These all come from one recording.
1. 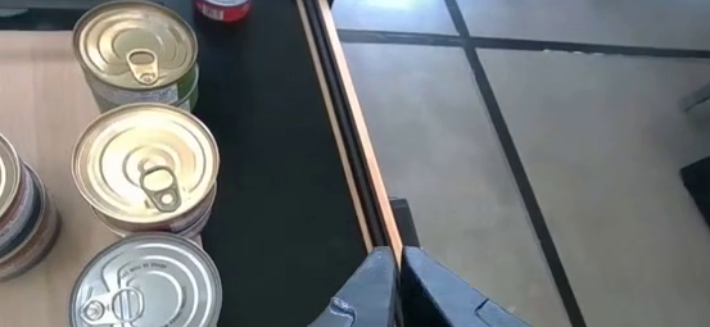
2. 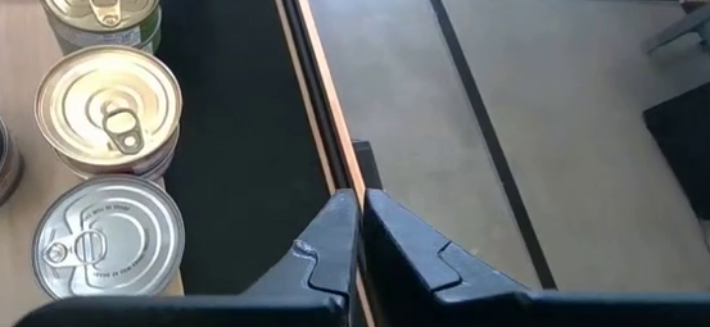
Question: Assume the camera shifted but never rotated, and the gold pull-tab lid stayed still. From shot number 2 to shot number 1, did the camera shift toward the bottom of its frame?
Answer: No.

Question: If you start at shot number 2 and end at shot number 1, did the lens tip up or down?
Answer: Up.

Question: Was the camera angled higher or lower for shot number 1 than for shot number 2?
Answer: Higher.

